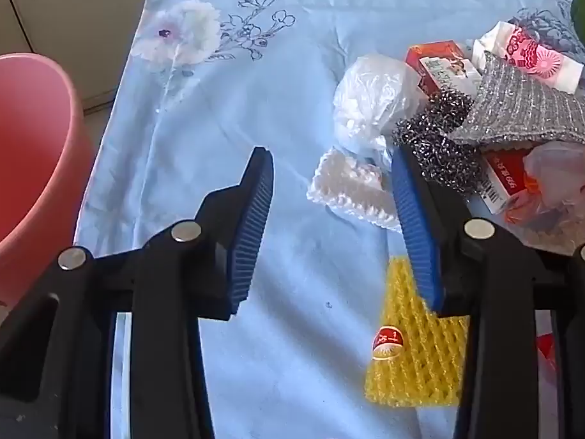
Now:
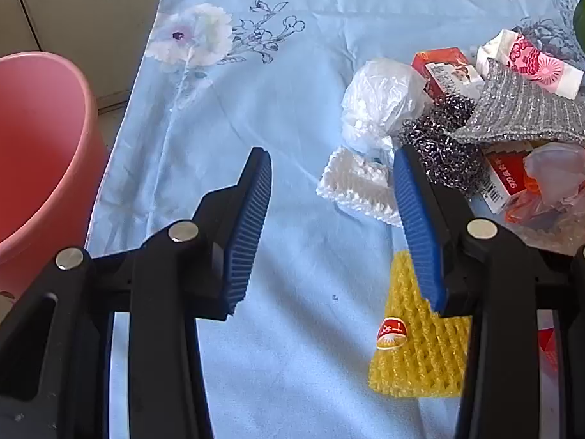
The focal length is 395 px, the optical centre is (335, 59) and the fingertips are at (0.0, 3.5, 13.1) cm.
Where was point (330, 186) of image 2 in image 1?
[321, 191]
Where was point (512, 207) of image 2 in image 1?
[511, 208]
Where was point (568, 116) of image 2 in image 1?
[570, 114]
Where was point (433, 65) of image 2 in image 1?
[428, 59]
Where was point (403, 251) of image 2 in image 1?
[399, 256]
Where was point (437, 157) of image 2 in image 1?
[433, 158]
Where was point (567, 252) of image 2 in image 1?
[565, 253]
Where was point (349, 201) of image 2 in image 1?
[341, 206]
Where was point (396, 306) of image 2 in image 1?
[392, 314]
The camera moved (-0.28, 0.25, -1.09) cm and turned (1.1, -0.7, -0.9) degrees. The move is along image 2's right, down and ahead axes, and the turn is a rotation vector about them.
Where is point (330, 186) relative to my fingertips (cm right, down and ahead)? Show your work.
Same point in image 1: (321, 191)
Lens distortion: small
With the camera's turn undone = (321, 191) rotated by (-1.1, 0.7, 0.9) degrees = (324, 199)
Shift in y = 199 - 186 = 13 px
Pixels from centre = 199 - 59 = 140 px
Depth = (focal length * move down - pixels from centre * move ahead) / shift = (395 * 0.25 - 140 * (-1.09)) / 13 = (98.75 - (-152.6)) / 13 = 251.35 / 13 = 19.3 cm
Right of the camera ≈ -0.2 cm
Down from the camera ≈ 6.5 cm
Offset = (right, down, depth) - fingertips = (-0.2, 6.5, 19.3) - (0.0, 3.5, 13.1) = (-0.2, 3.0, 6.2) cm
Between the fingers? no
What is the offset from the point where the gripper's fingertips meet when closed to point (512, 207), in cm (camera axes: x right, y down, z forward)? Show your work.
Same point in image 1: (511, 208)
Lens distortion: large, but it mostly cancels out here
With the camera's turn undone = (511, 208) rotated by (-1.1, 0.7, 0.9) degrees = (516, 220)
Shift in y = 220 - 207 = 13 px
Pixels from centre = 220 - 59 = 161 px
Depth = (focal length * move down - pixels from centre * move ahead) / shift = (395 * 0.25 - 161 * (-1.09)) / 13 = (98.75 - (-175.49)) / 13 = 274.24 / 13 = 21.1 cm
Right of the camera ≈ 10.8 cm
Down from the camera ≈ 9.1 cm
Offset = (right, down, depth) - fingertips = (10.8, 9.1, 21.1) - (0.0, 3.5, 13.1) = (10.8, 5.6, 8.0) cm
Between the fingers? no
